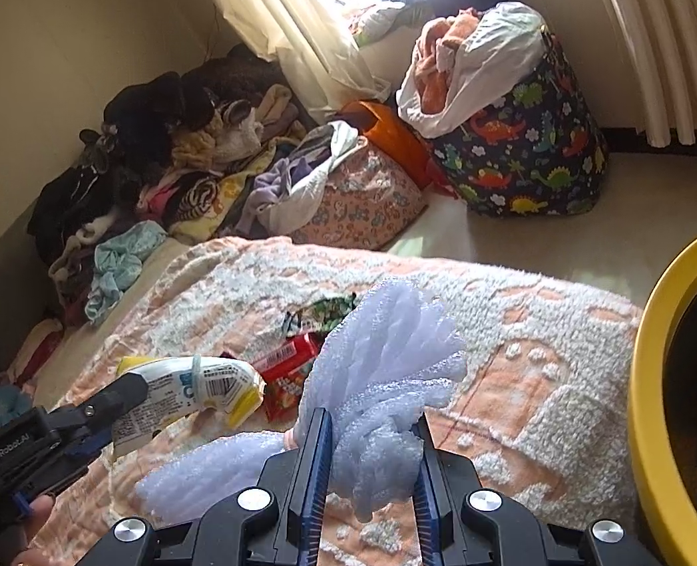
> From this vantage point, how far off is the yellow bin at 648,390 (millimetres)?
150
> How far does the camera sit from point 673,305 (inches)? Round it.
7
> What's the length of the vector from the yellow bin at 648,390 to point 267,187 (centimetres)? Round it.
135
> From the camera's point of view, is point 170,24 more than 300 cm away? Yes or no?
no
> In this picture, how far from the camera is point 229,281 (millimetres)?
589
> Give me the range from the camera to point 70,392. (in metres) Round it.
0.64
